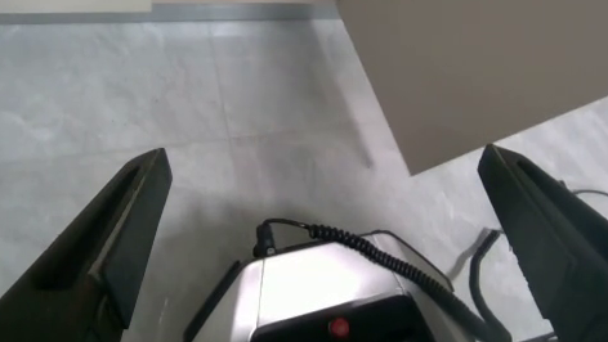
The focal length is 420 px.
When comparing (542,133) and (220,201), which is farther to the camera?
(542,133)

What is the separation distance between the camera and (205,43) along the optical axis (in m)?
0.88

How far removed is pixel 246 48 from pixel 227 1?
0.14m

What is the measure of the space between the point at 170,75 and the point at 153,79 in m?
0.03

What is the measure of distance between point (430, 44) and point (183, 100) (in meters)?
0.48

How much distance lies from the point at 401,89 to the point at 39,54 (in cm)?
66.5

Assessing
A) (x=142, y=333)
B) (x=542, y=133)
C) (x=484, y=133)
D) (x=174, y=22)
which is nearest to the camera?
(x=484, y=133)

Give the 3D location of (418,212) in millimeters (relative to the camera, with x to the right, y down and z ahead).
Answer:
(261, 97, 965)

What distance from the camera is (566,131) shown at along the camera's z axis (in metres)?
1.12

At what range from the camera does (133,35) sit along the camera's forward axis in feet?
2.72

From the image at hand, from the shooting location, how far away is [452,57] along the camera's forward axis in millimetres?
636

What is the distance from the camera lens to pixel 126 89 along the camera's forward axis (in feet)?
2.66

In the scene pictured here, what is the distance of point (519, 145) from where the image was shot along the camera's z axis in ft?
3.44

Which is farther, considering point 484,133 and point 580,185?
point 580,185

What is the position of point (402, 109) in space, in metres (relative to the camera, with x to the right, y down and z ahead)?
(0.174, -0.108, 0.749)

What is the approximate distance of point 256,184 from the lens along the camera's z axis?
2.830ft

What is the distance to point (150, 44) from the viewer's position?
0.84 m

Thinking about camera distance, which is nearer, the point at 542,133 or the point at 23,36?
the point at 23,36

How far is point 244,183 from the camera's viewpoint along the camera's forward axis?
854 mm

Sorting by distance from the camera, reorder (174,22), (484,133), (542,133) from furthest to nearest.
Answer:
(542,133) > (174,22) > (484,133)

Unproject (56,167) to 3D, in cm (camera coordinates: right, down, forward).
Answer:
(-44.7, -0.6, 74.3)

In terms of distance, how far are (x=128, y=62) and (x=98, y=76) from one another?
6.2cm

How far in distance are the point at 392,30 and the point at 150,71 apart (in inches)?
18.60
